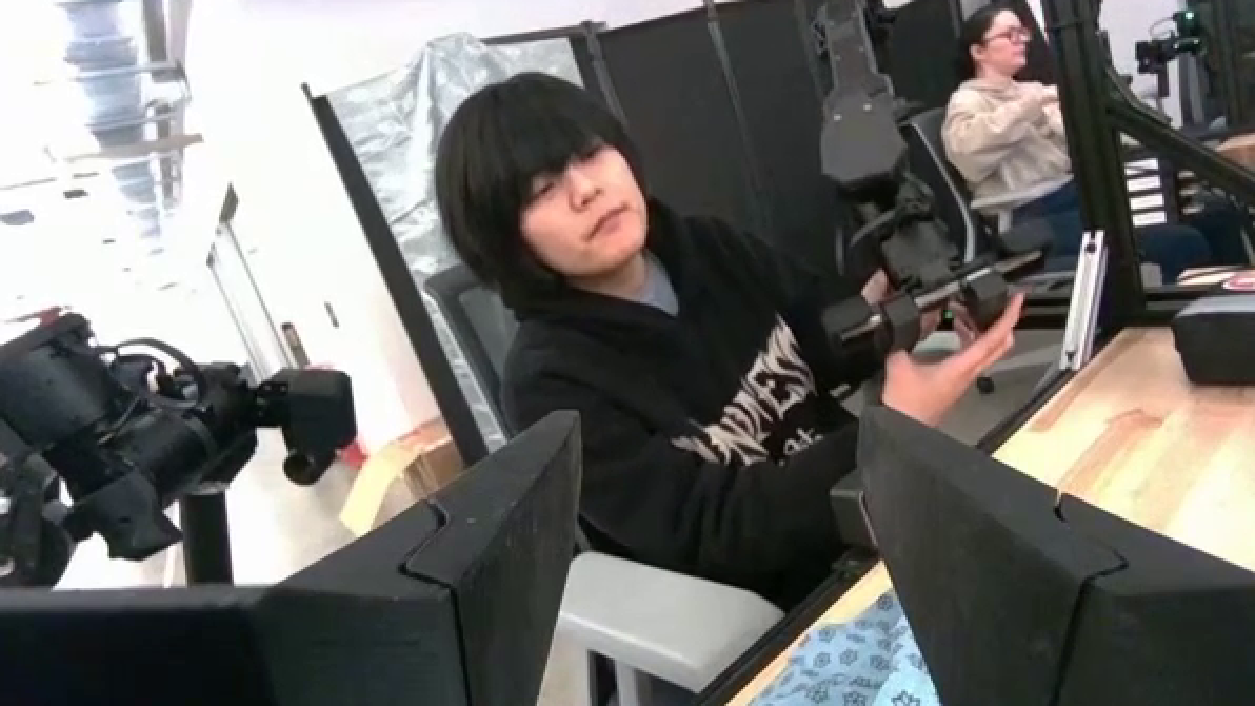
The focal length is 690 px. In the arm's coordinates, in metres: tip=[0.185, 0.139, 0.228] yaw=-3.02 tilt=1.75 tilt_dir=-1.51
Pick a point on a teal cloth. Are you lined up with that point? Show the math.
Teal cloth: at (853, 671)
Spot straight below the gripper: below the image
Error right in the image ≈ 0.015 m
Error up in the image ≈ 0.221 m
Image right, in the arm's axes = (cos(yaw), sin(yaw)) = (cos(-3.02), sin(-3.02)) = (-0.993, -0.121)
Image up, in the arm's axes = (-sin(yaw), cos(yaw)) = (0.121, -0.993)
Move = error right × image right + error up × image up = 0.015 × (-0.993, -0.121) + 0.221 × (0.121, -0.993) = (0.012, -0.221) m
Goal = tip + move = (0.185, 0.139) + (0.012, -0.221) = (0.197, -0.082) m
Distance to move = √(0.012² + (-0.221)²) = 0.221 m
Lined up (within 0.02 m)? 0.221 ≥ 0.02, so no
